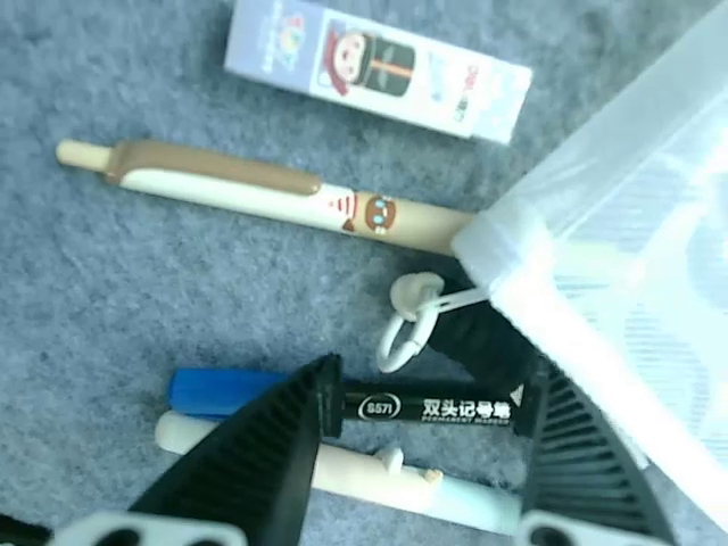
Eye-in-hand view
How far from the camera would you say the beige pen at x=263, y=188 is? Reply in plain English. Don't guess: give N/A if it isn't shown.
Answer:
It's roughly 0.12 m from the lens.
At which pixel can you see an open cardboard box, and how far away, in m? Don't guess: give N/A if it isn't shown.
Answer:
N/A
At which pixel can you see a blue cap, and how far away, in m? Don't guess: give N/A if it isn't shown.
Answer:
x=214, y=391, 0.13 m
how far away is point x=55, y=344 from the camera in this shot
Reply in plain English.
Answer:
The camera is 0.14 m from point x=55, y=344.
